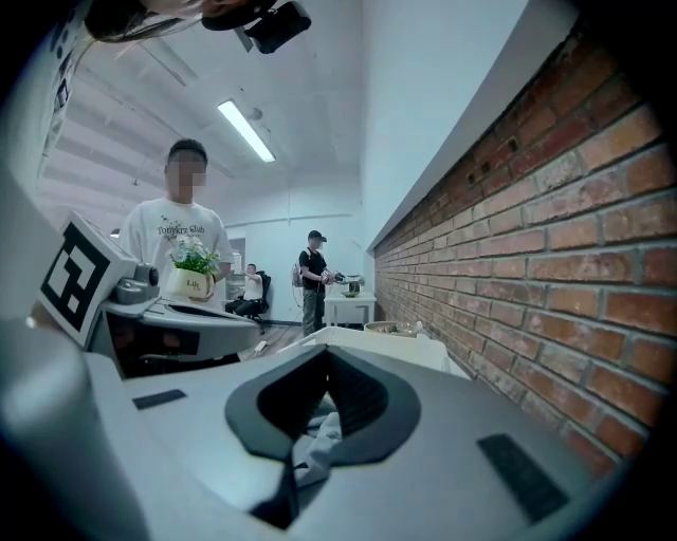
How much depth separates the spot at (316,311) from the spot at (280,219)? 0.81 metres.
how far away is the spot at (431,201) from the spot at (408,226) 0.34 metres.
Work out how far the spot at (388,287) is from the camera's viewpoint. 1.67 metres.
From the camera, how far is the spot at (408,226)? 1.02 metres.
